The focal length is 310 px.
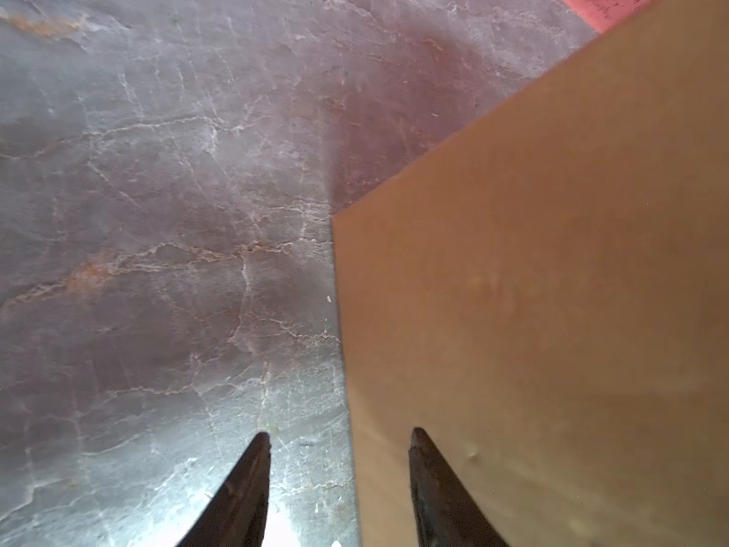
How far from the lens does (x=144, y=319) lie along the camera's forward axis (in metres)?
0.125

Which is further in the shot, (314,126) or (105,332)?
(314,126)

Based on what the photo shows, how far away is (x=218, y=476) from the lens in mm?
134

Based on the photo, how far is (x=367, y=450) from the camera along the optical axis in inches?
6.31

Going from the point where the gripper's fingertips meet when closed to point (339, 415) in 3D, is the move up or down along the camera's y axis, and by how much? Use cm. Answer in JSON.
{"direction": "down", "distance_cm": 2.2}

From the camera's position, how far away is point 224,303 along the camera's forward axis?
144 mm

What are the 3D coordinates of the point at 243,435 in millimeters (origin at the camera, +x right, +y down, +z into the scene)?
(-57, 71, 141)

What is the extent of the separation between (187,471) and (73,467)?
0.133ft

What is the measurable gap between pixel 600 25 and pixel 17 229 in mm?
638

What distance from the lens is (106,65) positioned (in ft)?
0.421

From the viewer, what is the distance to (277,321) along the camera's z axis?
15.6cm

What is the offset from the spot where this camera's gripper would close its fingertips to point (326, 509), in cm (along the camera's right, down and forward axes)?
(-1.1, 6.4, 6.5)

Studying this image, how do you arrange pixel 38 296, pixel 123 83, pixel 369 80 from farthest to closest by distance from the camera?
pixel 369 80, pixel 123 83, pixel 38 296

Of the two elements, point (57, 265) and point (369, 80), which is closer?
point (57, 265)

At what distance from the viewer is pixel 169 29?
144mm

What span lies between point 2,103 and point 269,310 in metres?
0.131

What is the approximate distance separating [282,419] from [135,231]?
107 millimetres

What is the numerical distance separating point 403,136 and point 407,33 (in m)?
0.081

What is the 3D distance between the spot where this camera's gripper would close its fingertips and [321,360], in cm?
7.4

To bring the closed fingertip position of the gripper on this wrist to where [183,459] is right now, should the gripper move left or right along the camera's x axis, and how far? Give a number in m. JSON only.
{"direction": "left", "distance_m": 0.070}

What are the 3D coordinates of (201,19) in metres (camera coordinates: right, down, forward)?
(-0.086, -0.124, 0.153)

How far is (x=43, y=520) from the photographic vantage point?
0.335ft

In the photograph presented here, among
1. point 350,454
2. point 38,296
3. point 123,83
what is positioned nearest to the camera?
point 38,296

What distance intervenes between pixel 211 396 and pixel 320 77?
180mm

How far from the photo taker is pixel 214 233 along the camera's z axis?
14.5cm

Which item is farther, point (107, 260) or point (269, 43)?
point (269, 43)

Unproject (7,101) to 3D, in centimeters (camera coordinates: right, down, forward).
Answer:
(-14.0, -6.3, 10.9)
